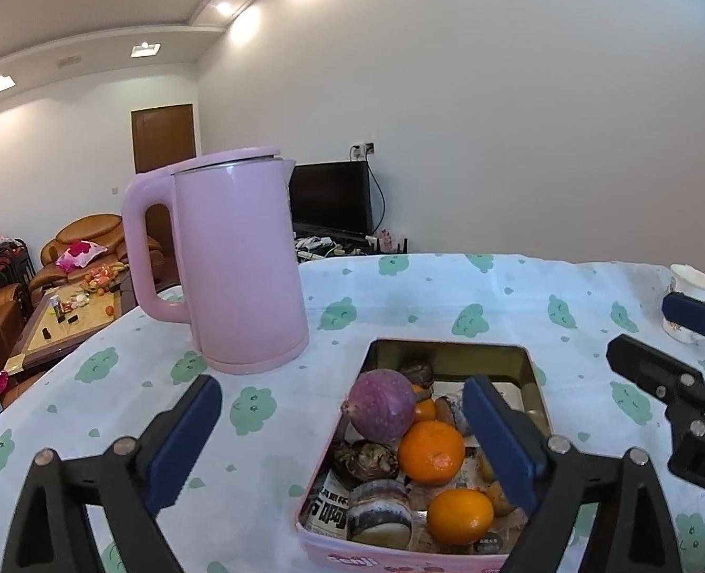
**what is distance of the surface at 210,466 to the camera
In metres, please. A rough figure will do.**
The estimated depth of the surface at 210,466 from the camera is 0.20 m.

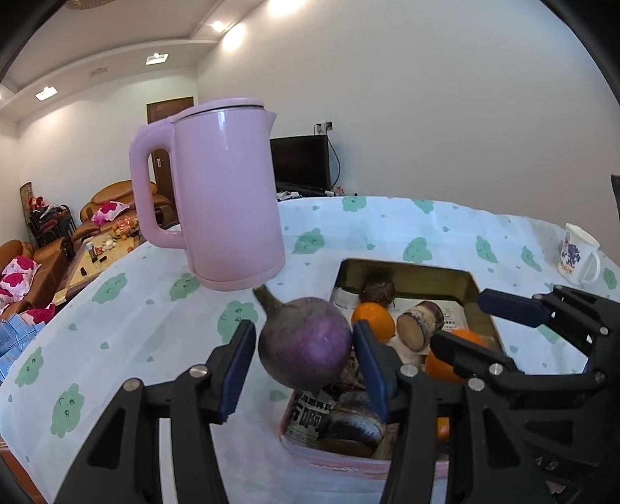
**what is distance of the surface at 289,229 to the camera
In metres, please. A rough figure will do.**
The estimated depth of the surface at 289,229 from the camera is 0.40 m.

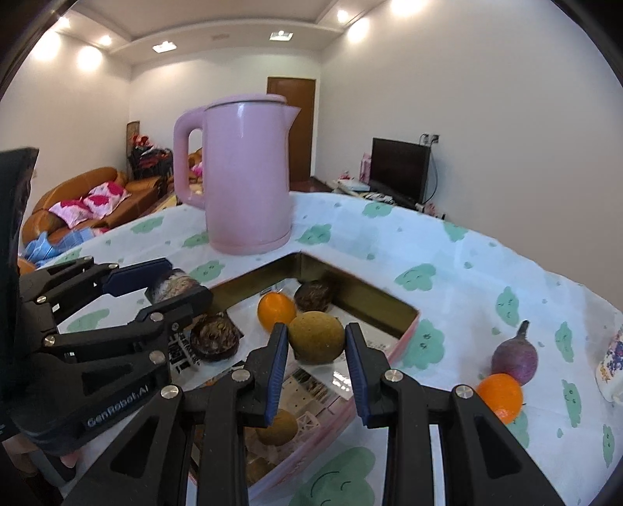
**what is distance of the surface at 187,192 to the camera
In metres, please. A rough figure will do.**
The estimated depth of the surface at 187,192 from the camera is 0.34 m.

